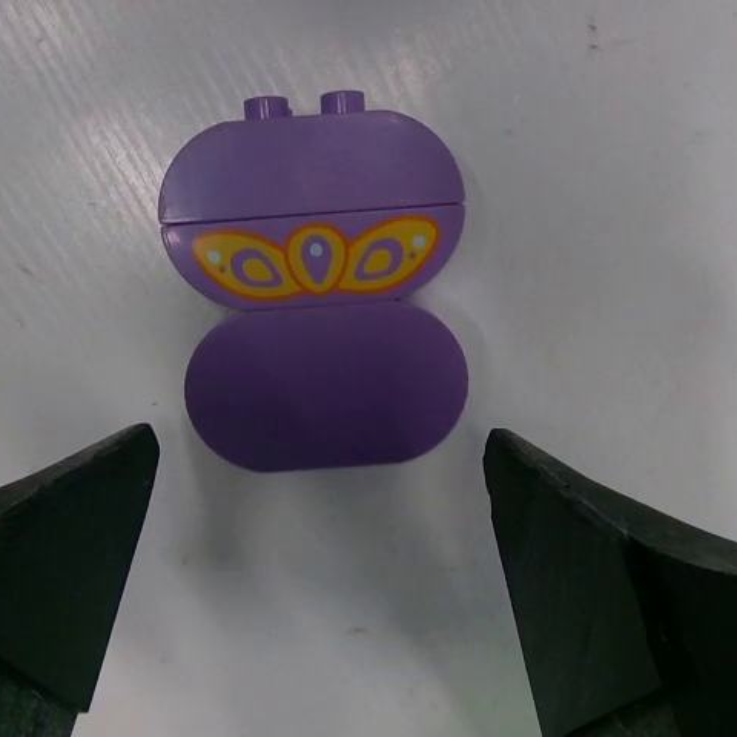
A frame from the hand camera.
The z-distance from the camera to the purple lego located at <313, 294> is 12 cm.
